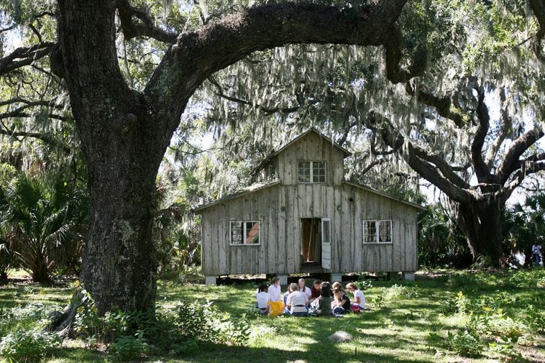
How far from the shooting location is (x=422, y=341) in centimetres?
819

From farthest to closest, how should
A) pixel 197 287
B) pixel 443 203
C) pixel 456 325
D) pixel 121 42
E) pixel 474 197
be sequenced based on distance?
pixel 443 203
pixel 474 197
pixel 197 287
pixel 121 42
pixel 456 325

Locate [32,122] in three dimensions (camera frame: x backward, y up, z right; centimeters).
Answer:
(-1435, 150, -609)

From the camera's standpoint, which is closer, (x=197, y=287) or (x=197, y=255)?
(x=197, y=287)

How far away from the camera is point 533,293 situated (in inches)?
514

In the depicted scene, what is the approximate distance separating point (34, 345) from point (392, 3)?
630 centimetres

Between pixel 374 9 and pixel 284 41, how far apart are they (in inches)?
52.1

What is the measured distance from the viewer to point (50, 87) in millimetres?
15571

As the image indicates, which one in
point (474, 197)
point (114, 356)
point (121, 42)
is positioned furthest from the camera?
point (474, 197)

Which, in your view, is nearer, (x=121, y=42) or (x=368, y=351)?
(x=368, y=351)

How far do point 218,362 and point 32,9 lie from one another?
9.92 meters

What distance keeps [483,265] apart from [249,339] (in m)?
15.7

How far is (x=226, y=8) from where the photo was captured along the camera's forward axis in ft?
42.7

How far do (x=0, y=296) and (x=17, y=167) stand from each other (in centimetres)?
798

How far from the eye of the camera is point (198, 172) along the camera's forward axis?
27033 mm

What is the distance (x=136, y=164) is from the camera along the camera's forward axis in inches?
289

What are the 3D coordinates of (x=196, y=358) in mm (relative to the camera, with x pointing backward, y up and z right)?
(-6696, -2100, -900)

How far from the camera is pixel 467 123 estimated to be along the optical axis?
1751 cm

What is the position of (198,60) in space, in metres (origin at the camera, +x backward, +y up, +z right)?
(-7.71, 1.66, -1.01)

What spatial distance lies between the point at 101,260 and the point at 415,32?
7487 millimetres

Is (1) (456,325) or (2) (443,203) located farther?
(2) (443,203)

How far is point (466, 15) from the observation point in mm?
12158

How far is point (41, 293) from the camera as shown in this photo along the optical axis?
404 inches
